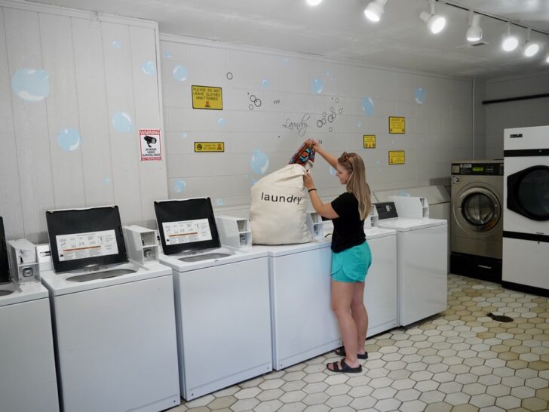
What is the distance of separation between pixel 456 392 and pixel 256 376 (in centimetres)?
130

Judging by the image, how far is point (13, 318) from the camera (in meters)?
2.14

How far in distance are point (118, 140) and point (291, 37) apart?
1.69 metres

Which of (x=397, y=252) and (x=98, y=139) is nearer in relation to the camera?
(x=98, y=139)

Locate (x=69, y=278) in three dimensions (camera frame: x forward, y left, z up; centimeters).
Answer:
(255, 119, -42)

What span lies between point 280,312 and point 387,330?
1232mm

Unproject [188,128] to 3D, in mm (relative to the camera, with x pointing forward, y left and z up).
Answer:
(3600, 707, 633)

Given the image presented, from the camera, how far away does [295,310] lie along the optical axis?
10.3 ft

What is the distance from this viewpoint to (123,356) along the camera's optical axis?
2.46 m

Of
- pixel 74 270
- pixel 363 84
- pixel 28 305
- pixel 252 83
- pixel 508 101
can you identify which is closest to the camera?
pixel 28 305

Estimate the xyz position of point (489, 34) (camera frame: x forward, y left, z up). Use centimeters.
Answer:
(385, -189, 150)

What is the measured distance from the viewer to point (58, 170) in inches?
115

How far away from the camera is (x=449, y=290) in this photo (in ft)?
16.1

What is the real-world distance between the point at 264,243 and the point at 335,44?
6.55ft

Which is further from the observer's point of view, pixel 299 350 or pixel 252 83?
pixel 252 83

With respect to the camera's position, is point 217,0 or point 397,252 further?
point 397,252

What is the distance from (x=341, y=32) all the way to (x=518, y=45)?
1.96 meters

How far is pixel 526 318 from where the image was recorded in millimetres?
3947

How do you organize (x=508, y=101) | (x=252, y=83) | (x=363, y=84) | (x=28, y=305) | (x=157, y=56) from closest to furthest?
1. (x=28, y=305)
2. (x=157, y=56)
3. (x=252, y=83)
4. (x=363, y=84)
5. (x=508, y=101)

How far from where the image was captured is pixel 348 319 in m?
3.08

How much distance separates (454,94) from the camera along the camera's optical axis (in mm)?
5824

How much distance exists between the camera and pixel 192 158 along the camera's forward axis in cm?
364

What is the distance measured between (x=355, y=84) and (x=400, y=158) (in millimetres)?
1107
